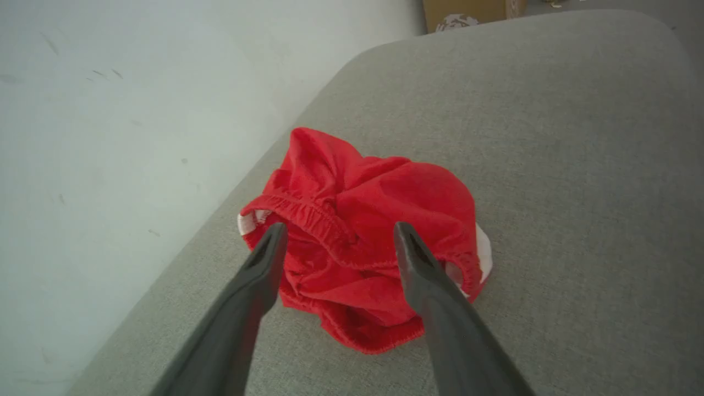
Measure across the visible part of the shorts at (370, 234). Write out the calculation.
Real size: about 12.0 cm
Edge pixels: (318, 316), (417, 162)
Apparent size = sqrt((417 - 318)^2 + (316 - 162)^2) = 183 px
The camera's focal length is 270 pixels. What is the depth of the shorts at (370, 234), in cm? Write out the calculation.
Distance from the camera = focal length * real size / apparent size = 270 * 12.0 / 183 = 17.7 cm
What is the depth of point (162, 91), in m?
0.414
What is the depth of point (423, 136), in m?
0.286
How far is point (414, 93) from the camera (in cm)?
34.2
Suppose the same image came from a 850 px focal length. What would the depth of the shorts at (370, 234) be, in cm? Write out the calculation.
Distance from the camera = focal length * real size / apparent size = 850 * 12.0 / 183 = 55.7 cm
